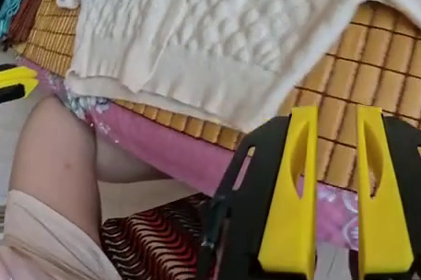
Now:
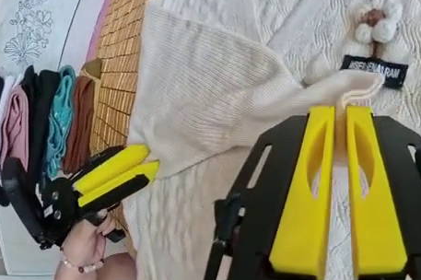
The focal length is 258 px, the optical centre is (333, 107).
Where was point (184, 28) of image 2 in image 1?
out of view
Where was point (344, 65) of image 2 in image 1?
out of view
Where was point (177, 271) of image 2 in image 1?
[118, 45]
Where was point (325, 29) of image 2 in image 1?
out of view
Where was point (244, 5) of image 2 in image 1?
out of view
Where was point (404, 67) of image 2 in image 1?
out of view
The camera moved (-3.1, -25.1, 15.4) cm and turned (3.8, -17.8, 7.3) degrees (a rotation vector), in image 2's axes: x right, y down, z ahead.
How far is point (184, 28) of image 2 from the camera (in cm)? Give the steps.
Same point in image 1: out of view, so can't triangulate
Depth ~ 33.0 cm
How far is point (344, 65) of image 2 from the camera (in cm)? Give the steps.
Same point in image 1: out of view, so can't triangulate
Depth ~ 21.2 cm
